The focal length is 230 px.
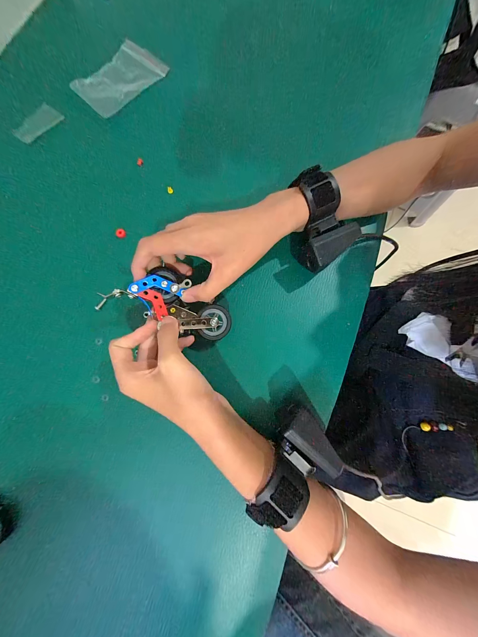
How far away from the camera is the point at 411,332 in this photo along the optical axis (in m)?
0.317

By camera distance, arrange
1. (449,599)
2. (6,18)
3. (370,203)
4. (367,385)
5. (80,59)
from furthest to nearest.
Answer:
(6,18) → (80,59) → (367,385) → (370,203) → (449,599)

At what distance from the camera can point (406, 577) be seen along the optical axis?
178 mm

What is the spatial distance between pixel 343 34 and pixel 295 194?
0.681m

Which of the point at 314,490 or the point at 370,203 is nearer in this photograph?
the point at 314,490

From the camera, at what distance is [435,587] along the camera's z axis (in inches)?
6.73

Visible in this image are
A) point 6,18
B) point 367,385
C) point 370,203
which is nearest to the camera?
point 370,203

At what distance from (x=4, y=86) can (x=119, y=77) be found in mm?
156

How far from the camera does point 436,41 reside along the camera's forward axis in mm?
607

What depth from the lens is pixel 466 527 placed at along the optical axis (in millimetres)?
446

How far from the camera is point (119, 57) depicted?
329 mm

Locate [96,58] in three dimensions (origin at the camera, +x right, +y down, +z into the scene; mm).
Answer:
(-239, -434, 385)

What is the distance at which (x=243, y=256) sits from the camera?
21.5cm

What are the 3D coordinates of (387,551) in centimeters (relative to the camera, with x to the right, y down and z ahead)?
(12.3, 19.4, 19.2)

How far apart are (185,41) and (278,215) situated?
1.366 ft

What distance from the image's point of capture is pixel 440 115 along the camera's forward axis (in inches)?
27.38

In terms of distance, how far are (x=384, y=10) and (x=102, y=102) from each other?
67.6 centimetres

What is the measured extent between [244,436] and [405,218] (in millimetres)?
366

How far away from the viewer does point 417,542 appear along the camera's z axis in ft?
1.480

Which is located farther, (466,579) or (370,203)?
(370,203)

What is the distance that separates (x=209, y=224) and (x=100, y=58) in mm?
447

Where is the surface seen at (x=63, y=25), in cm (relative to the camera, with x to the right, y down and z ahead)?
(-27.8, -46.3, 36.4)

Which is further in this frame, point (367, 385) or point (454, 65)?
point (454, 65)
